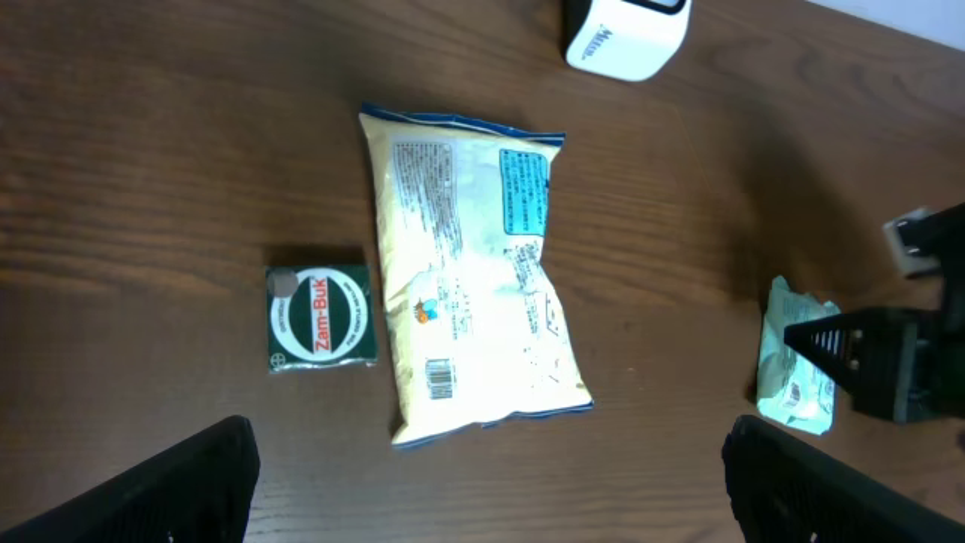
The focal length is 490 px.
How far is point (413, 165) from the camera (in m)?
0.298
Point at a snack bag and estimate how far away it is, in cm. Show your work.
Position in the image: (487, 370)
Opposite edges: (461, 117), (493, 422)
Span in the image = √((493 - 461)² + (422 - 117)²) = 307 px
Actual span ≈ 19.6 cm
Distance from the camera = focal length · actual span / span in the image = 490 · 19.6 / 307 = 31.3 cm
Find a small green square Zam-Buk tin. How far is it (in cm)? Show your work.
Position in the image: (320, 296)
Opposite edges: (269, 319), (371, 316)
Span in the image = √((371 - 269)² + (319 - 316)²) = 102 px
Actual span ≈ 5.9 cm
Distance from the camera = focal length · actual span / span in the image = 490 · 5.9 / 102 = 28.3 cm
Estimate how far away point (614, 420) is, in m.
0.379
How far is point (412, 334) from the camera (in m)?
0.308
